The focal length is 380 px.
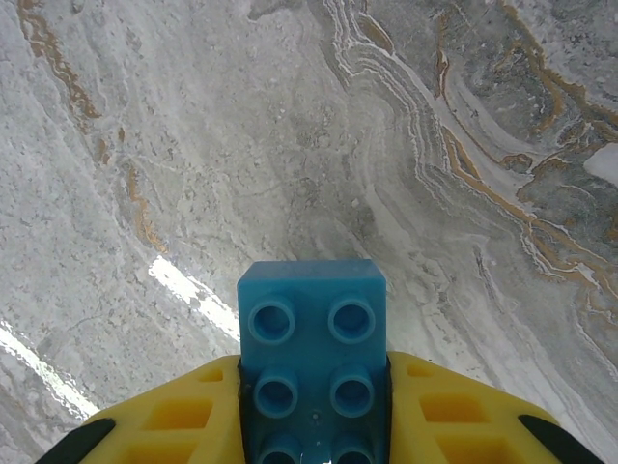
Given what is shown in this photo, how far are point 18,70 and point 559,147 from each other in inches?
7.63

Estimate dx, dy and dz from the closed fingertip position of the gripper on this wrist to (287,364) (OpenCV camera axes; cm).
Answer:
(-0.6, -0.7, -1.2)

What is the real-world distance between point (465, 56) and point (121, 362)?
0.558 feet

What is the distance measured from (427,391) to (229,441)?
1.45 inches

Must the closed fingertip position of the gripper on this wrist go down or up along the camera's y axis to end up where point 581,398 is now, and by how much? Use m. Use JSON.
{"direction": "down", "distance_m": 0.026}

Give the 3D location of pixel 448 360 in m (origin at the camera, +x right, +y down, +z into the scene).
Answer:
(0.051, 0.047, 0.139)

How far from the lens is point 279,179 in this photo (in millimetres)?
135

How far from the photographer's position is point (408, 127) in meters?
0.129

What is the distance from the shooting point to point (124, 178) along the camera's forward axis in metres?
0.139

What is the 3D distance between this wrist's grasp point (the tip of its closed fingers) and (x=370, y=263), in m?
0.031

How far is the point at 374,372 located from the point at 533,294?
3.33 inches

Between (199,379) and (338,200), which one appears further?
(338,200)

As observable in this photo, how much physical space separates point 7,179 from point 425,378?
0.532ft

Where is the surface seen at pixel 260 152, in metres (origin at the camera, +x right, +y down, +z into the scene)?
(-0.018, -0.028, 0.134)

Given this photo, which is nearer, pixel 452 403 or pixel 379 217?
pixel 452 403

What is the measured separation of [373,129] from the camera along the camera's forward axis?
0.427 ft

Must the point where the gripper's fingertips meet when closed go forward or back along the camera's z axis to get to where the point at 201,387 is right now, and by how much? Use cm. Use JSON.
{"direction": "back", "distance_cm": 1.9}

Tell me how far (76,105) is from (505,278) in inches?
6.59

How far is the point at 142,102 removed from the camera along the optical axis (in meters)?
0.135

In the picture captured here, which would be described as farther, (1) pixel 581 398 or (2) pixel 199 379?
(1) pixel 581 398

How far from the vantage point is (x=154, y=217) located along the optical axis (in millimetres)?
140

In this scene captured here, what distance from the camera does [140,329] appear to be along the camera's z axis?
0.146 m

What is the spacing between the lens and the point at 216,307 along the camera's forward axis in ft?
0.469

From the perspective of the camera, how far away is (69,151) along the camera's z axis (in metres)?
0.139

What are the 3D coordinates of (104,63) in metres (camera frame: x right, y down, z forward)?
(-0.074, -0.061, 0.134)
